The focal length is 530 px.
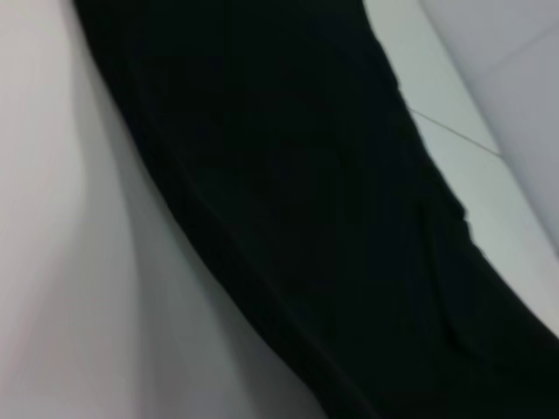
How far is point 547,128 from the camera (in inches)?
36.90

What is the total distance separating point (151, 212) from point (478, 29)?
933 millimetres

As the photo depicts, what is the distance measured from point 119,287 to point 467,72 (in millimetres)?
951

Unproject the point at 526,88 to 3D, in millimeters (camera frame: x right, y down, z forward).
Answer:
(454, -222, 966)

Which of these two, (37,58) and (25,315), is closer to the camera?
(25,315)

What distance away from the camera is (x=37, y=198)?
257 millimetres

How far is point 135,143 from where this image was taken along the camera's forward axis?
32.5 centimetres

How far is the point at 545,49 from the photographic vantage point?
3.109 ft

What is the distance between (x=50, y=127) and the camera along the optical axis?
285 millimetres

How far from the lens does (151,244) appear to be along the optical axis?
0.292m

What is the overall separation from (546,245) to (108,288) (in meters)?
0.841

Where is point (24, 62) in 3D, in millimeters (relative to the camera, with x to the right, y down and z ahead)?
(-136, -82, 293)

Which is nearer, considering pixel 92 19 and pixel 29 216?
pixel 29 216

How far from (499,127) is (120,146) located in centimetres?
85.7

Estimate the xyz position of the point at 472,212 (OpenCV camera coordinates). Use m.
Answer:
(0.265, 0.001, 0.712)

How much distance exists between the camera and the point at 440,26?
108.9cm

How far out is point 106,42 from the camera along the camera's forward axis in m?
0.347

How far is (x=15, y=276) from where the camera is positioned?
23.1 cm

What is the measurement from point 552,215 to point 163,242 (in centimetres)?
82.0

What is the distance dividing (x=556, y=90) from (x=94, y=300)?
3.031 feet
